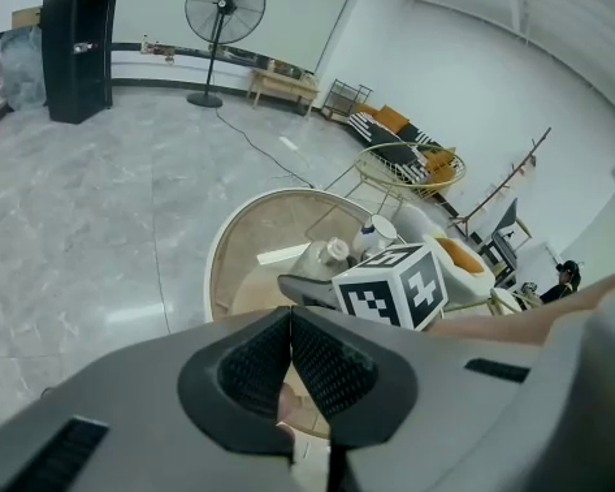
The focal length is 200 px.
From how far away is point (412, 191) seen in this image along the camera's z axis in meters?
2.492

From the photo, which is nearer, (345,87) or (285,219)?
(285,219)

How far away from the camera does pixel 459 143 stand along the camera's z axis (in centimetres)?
229.2

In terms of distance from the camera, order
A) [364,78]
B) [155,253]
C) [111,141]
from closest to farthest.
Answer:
[155,253]
[111,141]
[364,78]

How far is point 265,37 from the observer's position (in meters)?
1.761

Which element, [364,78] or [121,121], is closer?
[121,121]

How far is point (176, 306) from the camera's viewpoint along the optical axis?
0.633 meters

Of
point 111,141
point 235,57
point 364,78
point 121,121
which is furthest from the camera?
point 364,78

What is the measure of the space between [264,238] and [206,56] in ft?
9.346

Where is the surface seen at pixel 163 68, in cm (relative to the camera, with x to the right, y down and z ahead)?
(-167.9, -203.7, 137.2)

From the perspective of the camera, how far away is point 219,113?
1625 mm

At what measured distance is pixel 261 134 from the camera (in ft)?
5.538

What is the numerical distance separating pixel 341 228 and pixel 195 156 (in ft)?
3.676

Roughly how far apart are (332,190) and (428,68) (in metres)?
2.917

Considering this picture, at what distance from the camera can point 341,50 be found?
7.312ft

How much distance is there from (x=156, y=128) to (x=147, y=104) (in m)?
0.581

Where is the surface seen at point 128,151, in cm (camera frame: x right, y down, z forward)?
(-115.0, -56.9, 87.3)

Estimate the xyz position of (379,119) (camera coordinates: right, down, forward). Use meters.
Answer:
(1.270, -2.110, 2.856)

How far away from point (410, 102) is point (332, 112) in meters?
1.347

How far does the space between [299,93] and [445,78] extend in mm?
2278

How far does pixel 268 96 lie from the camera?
2.485 m

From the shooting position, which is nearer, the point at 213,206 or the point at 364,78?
the point at 213,206

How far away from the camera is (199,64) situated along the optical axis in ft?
5.185
